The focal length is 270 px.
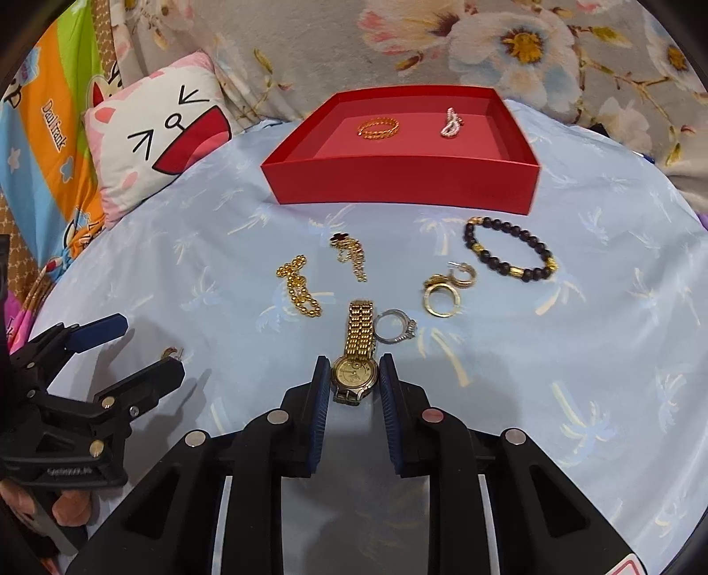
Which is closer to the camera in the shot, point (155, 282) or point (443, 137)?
point (155, 282)

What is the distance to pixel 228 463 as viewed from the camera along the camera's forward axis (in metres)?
0.063

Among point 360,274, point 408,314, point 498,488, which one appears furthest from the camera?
point 360,274

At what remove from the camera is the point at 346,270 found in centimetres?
18.2

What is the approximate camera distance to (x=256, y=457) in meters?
0.060

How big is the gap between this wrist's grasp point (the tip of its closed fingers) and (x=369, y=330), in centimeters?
2.4

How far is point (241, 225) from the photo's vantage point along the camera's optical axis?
248mm

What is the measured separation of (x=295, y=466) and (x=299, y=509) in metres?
0.054

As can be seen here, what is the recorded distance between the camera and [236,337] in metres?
0.160

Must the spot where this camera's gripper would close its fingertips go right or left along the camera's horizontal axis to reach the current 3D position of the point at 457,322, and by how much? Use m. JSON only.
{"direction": "right", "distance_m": 0.054}

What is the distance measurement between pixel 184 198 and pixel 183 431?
0.365 m

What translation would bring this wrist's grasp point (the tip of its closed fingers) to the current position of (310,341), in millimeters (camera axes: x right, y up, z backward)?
(-26, 12, -21)

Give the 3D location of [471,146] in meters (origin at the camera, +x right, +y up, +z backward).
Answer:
(0.135, 0.177, -0.264)

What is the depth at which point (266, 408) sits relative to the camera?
0.127m

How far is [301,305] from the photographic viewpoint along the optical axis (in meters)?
0.168

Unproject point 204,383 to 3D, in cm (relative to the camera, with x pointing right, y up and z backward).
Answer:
(-9.1, -5.1, -14.0)

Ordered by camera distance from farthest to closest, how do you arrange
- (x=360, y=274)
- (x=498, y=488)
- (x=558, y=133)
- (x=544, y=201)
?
(x=558, y=133) → (x=544, y=201) → (x=360, y=274) → (x=498, y=488)

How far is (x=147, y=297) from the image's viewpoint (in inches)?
8.07

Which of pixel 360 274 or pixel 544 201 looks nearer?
pixel 360 274

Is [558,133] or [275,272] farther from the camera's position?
[558,133]

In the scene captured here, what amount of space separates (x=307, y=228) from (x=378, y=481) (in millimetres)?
191

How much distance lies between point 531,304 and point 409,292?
77mm

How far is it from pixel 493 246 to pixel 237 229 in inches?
8.90

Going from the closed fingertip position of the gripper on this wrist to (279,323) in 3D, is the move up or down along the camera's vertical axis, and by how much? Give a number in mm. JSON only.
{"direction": "up", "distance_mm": 21}

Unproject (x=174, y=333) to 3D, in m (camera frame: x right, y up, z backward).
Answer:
(-0.135, -0.027, -0.170)

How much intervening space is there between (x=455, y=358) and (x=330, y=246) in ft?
0.395

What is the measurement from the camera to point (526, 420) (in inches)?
3.96
